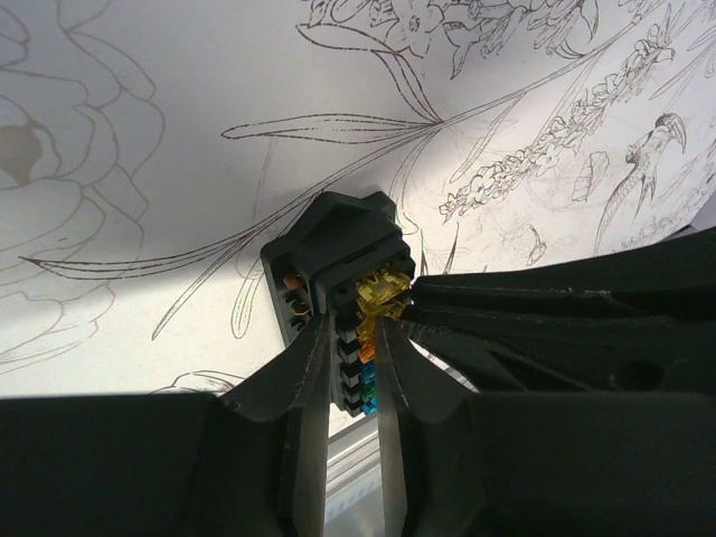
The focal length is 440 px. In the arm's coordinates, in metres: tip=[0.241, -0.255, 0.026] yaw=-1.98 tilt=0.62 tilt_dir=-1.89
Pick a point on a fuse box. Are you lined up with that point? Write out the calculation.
Fuse box: pixel (337, 241)
Spot straight below the gripper: (340, 322)
Offset right in the picture ≈ 0.010 m
Offset up in the picture ≈ 0.021 m
Picture right, in the arm's axes = (cos(yaw), sin(yaw)) = (cos(-1.98), sin(-1.98)) = (-0.398, -0.917)
Picture up, in the arm's axes = (-sin(yaw), cos(yaw)) = (0.917, -0.398)
Move = offset right × picture right + offset up × picture up = 0.010 × (-0.398, -0.917) + 0.021 × (0.917, -0.398) = (0.015, -0.018) m
New position = tip + move = (0.241, -0.255) + (0.015, -0.018) = (0.256, -0.273) m
Distance to move = √(0.015² + (-0.018)²) = 0.023 m
Lined up (within 0.02 m)? 0.023 ≥ 0.02, so no
